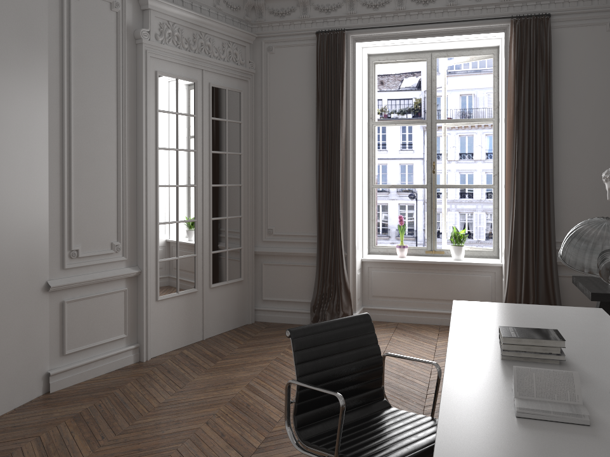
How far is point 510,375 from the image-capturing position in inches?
91.7

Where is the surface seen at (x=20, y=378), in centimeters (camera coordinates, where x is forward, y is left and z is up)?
(397, 196, -102)

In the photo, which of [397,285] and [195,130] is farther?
[397,285]

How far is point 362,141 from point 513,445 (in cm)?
474

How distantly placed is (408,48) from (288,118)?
1.55 metres

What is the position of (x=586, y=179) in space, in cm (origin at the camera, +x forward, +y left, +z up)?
(526, -266, 46)

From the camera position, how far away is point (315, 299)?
596cm

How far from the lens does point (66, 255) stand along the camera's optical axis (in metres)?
4.27

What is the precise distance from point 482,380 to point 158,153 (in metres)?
3.55

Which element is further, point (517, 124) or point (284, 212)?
point (284, 212)

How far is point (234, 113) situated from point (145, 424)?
3253 millimetres

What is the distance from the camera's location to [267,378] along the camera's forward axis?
4506mm

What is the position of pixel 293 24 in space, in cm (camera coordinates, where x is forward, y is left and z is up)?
(591, 13, 221)

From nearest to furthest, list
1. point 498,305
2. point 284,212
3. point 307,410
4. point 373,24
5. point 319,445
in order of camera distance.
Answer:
point 319,445, point 307,410, point 498,305, point 373,24, point 284,212

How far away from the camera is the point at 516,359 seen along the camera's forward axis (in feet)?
8.27

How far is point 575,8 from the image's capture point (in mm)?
5124

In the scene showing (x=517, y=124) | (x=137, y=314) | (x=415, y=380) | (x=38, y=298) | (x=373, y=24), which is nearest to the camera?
(x=38, y=298)

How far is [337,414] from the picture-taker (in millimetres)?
2481

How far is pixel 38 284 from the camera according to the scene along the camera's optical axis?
4080mm

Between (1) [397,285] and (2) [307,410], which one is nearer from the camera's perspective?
(2) [307,410]

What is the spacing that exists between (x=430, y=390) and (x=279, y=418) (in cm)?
118

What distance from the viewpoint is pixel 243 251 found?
238 inches

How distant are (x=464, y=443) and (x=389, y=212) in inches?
301
